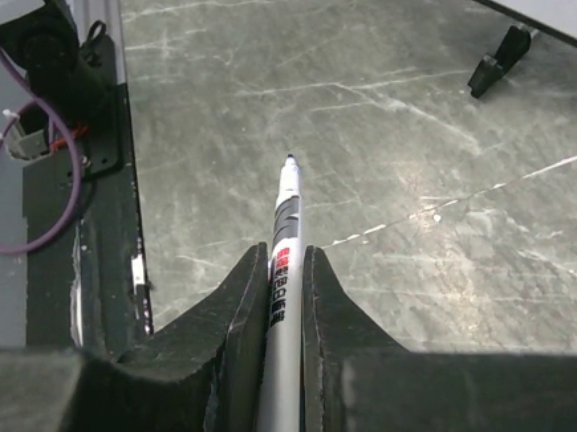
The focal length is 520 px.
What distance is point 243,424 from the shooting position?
0.304 feet

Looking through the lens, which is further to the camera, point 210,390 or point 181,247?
point 181,247

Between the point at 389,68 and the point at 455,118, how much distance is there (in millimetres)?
88

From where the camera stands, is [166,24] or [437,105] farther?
[166,24]

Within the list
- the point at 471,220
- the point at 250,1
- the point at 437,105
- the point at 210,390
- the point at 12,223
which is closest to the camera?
the point at 210,390

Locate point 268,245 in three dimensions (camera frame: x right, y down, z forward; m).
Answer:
(-0.017, 0.025, 0.450)

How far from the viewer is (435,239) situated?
41.4 cm

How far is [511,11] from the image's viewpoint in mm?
380

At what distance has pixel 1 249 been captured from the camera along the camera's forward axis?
0.524m

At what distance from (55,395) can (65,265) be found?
50.5 cm

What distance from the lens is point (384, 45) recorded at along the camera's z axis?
51.3cm

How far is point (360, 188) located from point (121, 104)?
0.964 ft

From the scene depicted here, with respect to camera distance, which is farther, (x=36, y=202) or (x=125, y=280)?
(x=36, y=202)

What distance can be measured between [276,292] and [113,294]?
1.228 feet

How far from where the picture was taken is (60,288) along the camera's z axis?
0.489m

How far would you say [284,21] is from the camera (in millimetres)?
566

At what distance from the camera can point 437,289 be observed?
39.7 centimetres

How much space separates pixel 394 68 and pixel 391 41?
0.114 feet

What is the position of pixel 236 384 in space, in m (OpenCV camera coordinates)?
(-0.008, 0.026, 0.083)

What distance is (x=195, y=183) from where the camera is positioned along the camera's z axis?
503mm

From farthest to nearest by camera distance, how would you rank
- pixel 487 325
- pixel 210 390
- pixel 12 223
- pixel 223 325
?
1. pixel 12 223
2. pixel 487 325
3. pixel 223 325
4. pixel 210 390

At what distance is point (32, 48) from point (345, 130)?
0.292m

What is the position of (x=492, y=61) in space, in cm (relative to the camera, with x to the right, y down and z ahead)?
(17.4, -13.1, 43.2)
